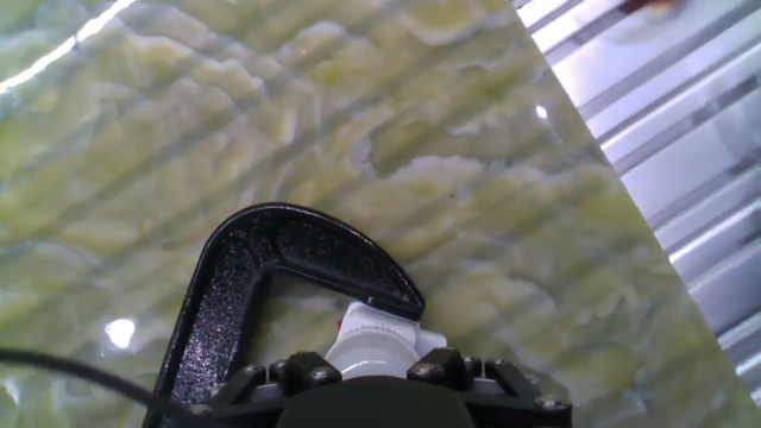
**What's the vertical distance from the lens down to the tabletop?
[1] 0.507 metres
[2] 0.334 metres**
2

